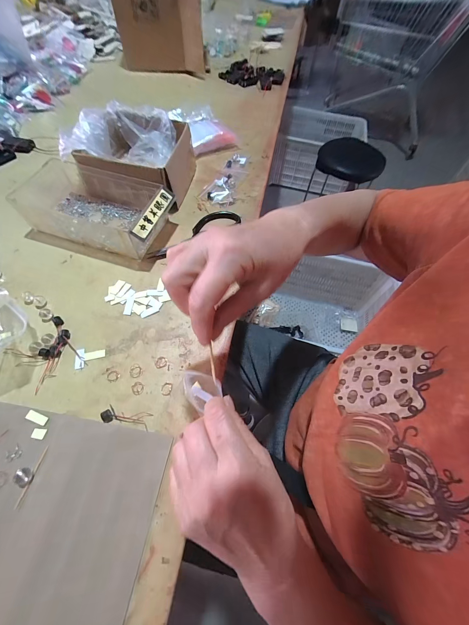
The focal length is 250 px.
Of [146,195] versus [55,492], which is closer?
[55,492]

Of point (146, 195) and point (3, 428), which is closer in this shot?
point (3, 428)

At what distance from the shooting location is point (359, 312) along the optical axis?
1.238 metres

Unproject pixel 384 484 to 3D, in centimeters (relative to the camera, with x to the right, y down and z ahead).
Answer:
(13.6, 15.6, 22.9)

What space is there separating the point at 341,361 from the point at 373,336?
0.056m

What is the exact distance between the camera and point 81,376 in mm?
338

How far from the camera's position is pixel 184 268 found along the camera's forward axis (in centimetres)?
18.1

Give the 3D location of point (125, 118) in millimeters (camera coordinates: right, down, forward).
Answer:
(-225, -401, 523)

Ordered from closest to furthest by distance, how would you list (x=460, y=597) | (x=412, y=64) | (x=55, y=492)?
(x=460, y=597) → (x=55, y=492) → (x=412, y=64)

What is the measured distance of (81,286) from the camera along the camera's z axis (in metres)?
0.408

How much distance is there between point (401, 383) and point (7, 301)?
523 millimetres

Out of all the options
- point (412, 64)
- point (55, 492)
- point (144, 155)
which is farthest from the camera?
point (412, 64)

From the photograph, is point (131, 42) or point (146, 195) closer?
point (146, 195)

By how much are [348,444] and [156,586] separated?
235 millimetres

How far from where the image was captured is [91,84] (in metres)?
0.786

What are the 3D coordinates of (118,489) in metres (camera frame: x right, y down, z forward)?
(-0.127, 0.193, 0.276)

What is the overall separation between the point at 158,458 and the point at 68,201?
50.1cm

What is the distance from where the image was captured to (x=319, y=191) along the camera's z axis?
1.719 m

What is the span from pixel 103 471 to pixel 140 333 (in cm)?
17.2

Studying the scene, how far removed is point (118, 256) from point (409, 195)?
43.7 centimetres

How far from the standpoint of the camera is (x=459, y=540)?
171mm

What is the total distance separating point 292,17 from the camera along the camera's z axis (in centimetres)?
145.5

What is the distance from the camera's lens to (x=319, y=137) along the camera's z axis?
1.863 meters
